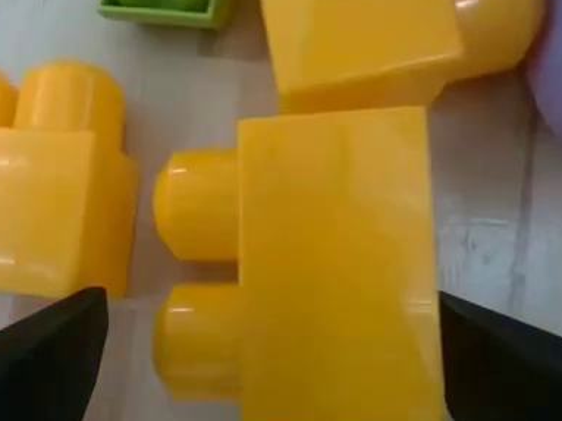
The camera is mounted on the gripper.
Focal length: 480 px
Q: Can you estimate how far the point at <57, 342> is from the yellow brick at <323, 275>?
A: 1.9 inches
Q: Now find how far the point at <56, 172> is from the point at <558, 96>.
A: 4.2 inches
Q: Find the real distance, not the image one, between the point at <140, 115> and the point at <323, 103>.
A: 2.2 inches
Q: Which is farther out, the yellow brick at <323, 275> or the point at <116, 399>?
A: the point at <116, 399>
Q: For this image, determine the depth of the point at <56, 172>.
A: 3.9 inches
